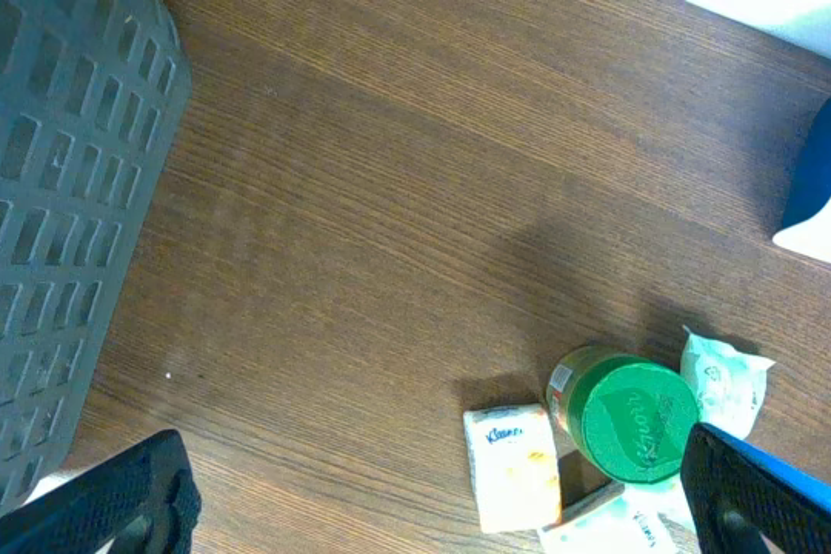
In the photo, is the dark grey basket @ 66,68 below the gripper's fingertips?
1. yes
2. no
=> 2
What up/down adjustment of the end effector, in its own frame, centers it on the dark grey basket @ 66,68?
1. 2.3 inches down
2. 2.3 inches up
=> 2
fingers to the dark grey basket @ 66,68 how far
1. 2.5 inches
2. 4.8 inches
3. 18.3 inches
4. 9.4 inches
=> 4
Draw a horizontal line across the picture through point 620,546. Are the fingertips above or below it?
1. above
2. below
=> 1
